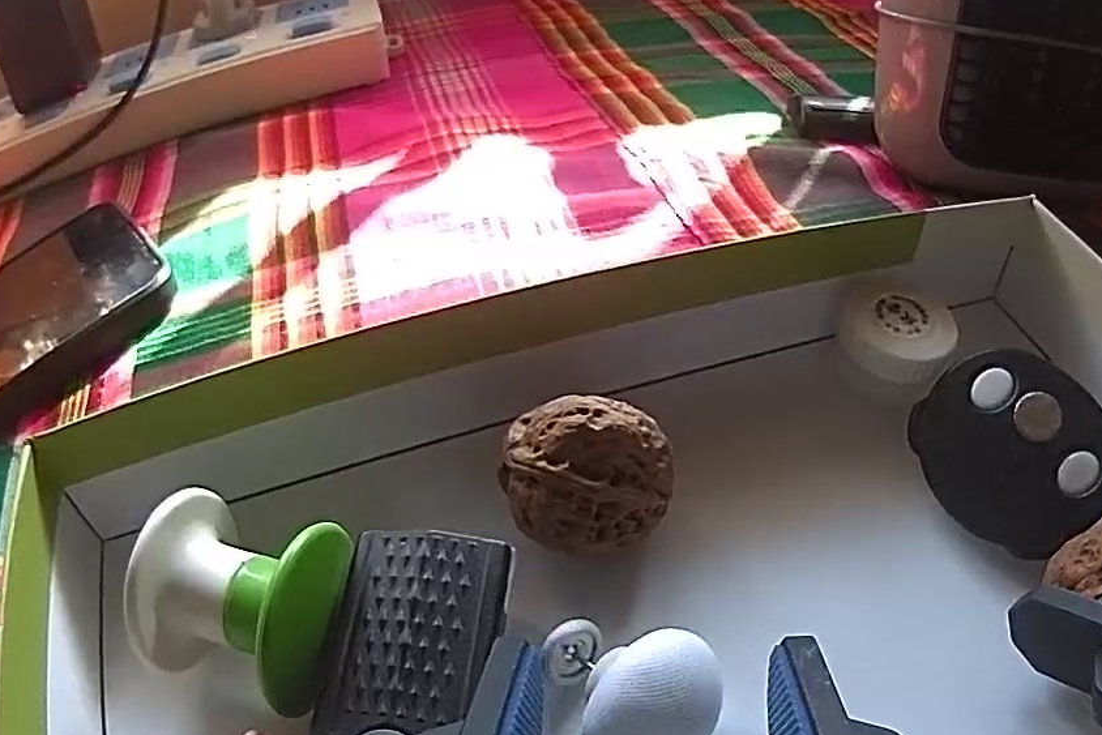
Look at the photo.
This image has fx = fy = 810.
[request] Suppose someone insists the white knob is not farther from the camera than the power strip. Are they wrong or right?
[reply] right
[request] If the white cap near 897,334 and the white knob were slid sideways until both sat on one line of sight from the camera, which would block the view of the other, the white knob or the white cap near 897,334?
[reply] the white knob
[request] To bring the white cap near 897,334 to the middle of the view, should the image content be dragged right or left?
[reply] left
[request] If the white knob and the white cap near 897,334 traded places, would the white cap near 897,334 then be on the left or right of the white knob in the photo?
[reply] left
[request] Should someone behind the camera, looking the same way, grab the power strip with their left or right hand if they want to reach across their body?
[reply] right
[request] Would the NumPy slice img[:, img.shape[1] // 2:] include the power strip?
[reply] no
